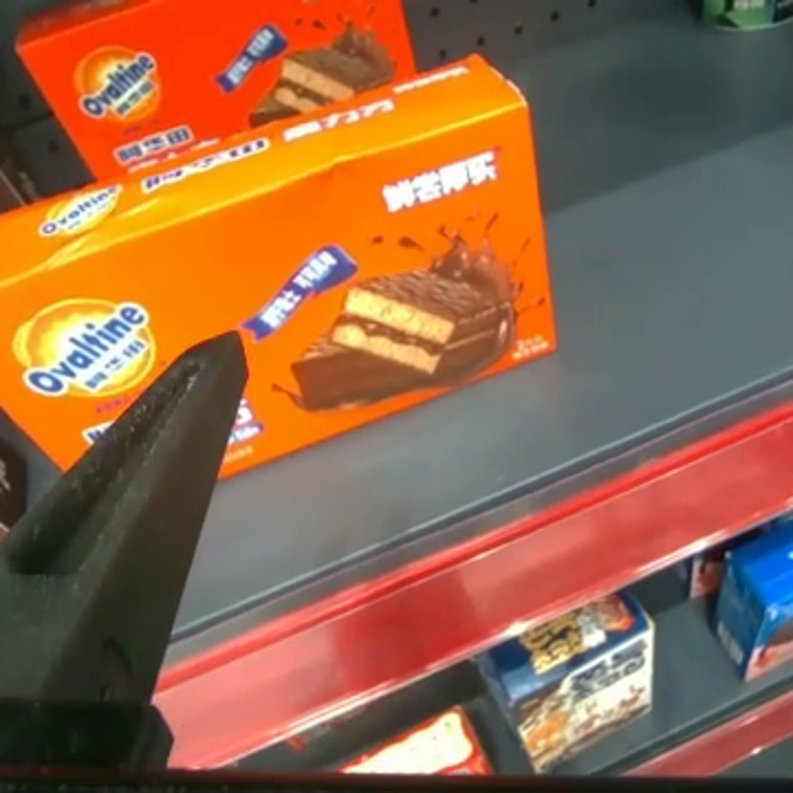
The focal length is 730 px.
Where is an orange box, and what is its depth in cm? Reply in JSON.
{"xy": [338, 234], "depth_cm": 21.5}
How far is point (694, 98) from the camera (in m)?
0.386
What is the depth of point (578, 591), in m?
0.255
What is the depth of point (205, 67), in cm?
34.9
